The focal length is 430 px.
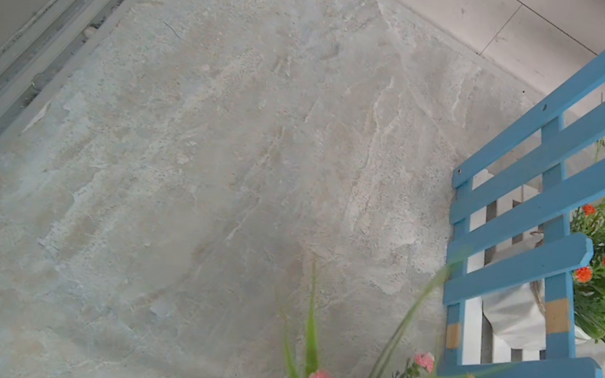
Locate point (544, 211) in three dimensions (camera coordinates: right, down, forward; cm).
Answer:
(16.7, 1.6, 27.0)

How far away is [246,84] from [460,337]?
11.02 inches

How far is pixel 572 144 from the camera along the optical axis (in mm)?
259

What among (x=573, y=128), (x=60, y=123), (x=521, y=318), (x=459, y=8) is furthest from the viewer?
(x=459, y=8)

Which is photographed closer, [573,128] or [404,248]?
[573,128]

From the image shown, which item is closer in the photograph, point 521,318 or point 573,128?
point 573,128

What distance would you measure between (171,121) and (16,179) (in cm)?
10.3

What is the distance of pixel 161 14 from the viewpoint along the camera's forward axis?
412 mm

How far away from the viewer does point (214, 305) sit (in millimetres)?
339

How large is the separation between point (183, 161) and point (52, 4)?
7.47 inches

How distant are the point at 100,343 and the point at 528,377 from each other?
10.83 inches

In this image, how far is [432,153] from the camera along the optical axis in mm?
424

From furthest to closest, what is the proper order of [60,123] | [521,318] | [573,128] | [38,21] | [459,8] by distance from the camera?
[459,8], [38,21], [60,123], [521,318], [573,128]

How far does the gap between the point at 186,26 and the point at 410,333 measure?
322mm

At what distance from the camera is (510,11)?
1.495ft

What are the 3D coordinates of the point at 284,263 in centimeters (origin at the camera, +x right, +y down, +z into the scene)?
(-1.1, 5.5, 35.8)

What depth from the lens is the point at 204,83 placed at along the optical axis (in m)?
0.397

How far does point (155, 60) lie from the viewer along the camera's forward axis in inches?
15.59

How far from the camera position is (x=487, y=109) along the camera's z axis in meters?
0.460

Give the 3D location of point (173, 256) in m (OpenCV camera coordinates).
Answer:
(-0.089, 0.045, 0.345)

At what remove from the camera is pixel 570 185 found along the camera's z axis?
0.816 feet

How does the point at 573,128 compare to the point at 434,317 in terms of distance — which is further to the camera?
the point at 434,317

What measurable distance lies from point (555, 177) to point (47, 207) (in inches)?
13.91
